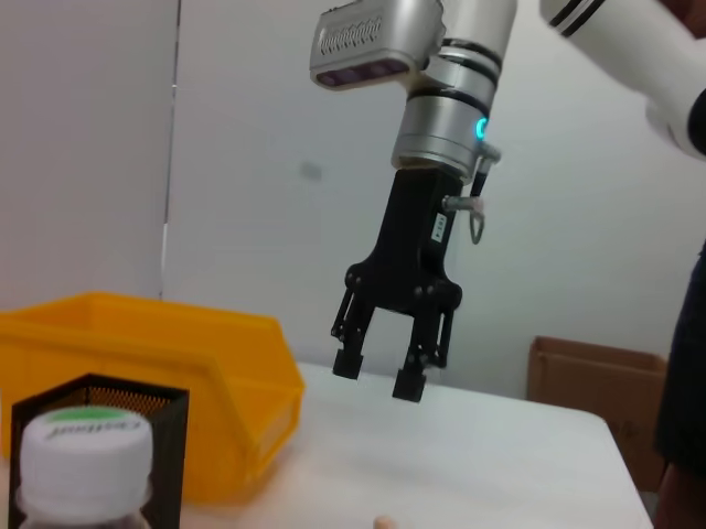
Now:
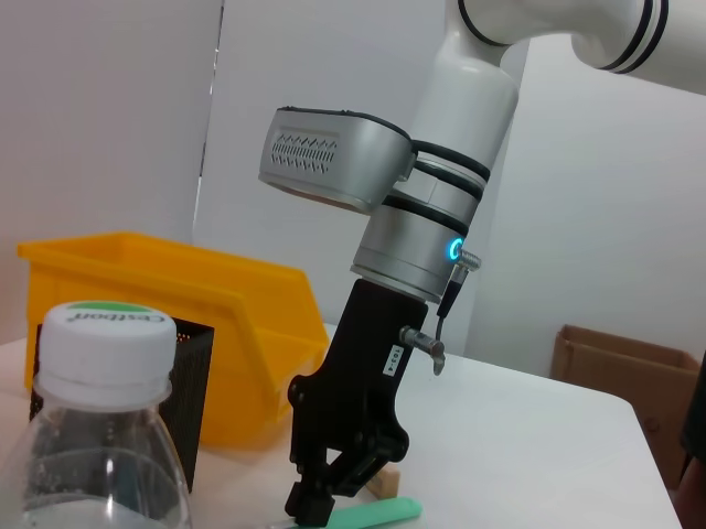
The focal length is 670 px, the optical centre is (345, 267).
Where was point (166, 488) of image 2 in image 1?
out of view
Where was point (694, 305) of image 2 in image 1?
[659, 308]
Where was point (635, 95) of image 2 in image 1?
[585, 109]
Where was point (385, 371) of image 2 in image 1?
moved
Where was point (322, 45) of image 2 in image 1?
[277, 90]
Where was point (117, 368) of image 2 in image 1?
[97, 481]
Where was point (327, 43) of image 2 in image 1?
[281, 88]
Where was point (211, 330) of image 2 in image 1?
[185, 393]
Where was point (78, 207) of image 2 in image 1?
[44, 269]
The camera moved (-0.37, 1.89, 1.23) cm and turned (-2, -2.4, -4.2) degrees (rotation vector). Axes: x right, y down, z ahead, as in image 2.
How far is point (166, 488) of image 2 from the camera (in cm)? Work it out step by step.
Same point in image 1: out of view, so can't triangulate
Depth by eye: about 17.6 cm
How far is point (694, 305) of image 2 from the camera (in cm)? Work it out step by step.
Same point in image 1: (659, 308)
Lens distortion: small
With the camera's turn undone = (659, 308) rotated by (2, 2.4, 4.2) degrees = (690, 310)
Parallax in y = 310 - 305 = 5 px, too small to triangulate
Depth by eye: about 266.8 cm
